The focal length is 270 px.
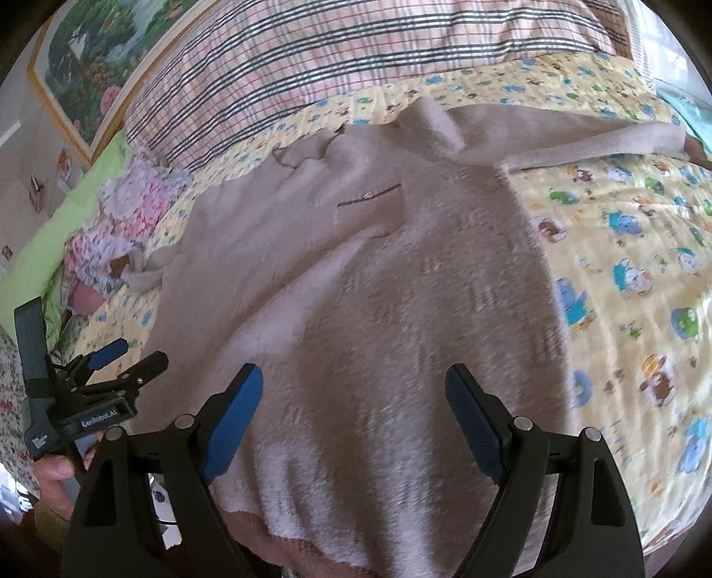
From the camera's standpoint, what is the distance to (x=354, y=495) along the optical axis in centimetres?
11.6

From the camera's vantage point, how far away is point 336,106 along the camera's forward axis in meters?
0.44

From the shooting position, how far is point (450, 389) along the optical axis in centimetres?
10.0

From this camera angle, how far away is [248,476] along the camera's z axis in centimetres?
14.4

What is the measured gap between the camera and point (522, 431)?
62mm

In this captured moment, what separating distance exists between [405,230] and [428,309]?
82 millimetres

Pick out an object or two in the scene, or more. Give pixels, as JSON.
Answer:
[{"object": "framed painting", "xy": [111, 58]}, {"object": "brown hem", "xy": [285, 547]}, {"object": "green sheet", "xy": [85, 187]}]

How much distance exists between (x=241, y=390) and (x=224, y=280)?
0.717ft

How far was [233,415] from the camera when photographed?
79mm

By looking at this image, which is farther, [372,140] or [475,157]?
[372,140]

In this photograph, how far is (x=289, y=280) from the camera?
23.9 centimetres

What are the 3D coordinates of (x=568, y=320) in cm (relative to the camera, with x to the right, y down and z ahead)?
(12.5, 1.5, 12.4)

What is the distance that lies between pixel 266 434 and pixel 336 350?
0.244ft

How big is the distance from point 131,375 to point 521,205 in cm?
32.4

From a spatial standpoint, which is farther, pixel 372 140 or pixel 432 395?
pixel 372 140

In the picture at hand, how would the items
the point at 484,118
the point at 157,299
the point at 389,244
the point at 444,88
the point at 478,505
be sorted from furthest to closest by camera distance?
the point at 444,88
the point at 157,299
the point at 484,118
the point at 389,244
the point at 478,505

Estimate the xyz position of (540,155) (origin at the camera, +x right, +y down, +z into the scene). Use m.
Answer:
(0.197, -0.148, 0.213)

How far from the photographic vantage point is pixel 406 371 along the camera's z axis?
149 mm
